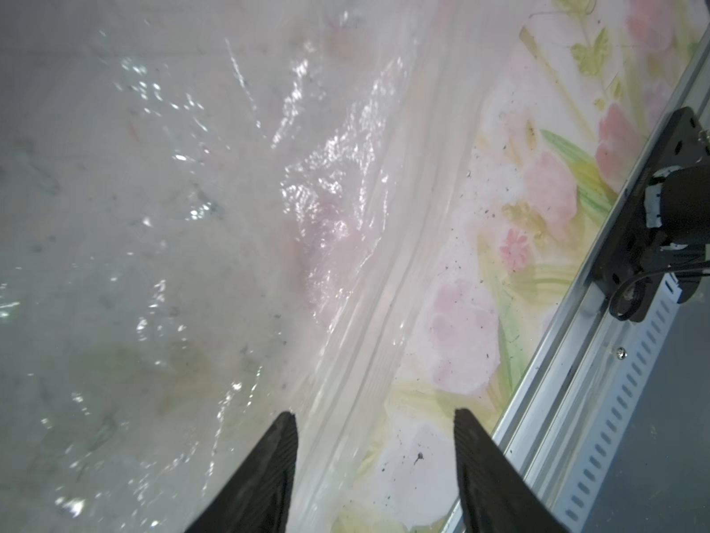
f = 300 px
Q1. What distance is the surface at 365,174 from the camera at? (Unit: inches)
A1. around 6.9 inches

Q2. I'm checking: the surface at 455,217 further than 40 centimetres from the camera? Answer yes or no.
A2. no

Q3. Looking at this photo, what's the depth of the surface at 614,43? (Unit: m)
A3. around 0.240 metres

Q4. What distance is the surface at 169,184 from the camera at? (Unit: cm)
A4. around 14.8 centimetres

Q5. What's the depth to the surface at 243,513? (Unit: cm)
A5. around 6.3 centimetres

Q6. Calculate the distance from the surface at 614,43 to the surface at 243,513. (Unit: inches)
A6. around 15.0 inches

